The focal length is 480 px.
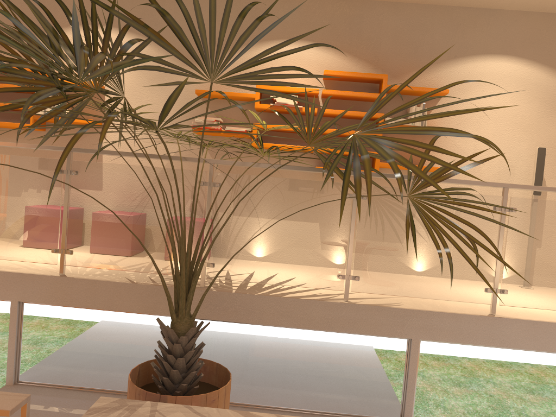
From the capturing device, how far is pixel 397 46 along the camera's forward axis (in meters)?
4.61

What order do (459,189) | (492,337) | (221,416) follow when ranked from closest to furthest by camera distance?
(221,416)
(459,189)
(492,337)

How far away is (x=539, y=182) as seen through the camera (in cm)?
446

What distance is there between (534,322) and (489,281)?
39 cm

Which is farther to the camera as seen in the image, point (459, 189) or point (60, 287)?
point (60, 287)

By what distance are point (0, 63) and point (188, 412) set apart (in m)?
1.90

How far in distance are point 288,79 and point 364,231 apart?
2038 millimetres

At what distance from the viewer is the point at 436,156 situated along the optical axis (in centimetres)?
464

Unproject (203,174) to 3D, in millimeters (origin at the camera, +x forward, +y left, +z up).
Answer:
(3302, 512, 233)

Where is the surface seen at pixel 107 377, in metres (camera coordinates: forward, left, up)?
(3.39, 1.20, -1.19)

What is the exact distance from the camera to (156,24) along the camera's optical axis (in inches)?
185

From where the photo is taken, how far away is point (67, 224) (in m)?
3.35

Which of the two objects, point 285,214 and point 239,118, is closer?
point 285,214

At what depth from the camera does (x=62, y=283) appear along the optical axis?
3.34m

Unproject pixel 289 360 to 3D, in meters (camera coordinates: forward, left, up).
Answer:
(3.34, -0.08, -1.06)

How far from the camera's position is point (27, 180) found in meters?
3.35

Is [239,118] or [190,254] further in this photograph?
[239,118]

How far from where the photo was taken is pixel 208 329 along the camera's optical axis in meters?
3.35

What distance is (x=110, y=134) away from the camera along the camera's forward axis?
4758 mm

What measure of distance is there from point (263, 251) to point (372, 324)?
89cm

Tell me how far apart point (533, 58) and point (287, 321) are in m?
3.47

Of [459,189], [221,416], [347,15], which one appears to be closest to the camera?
[221,416]

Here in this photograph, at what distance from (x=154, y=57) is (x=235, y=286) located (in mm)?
2084
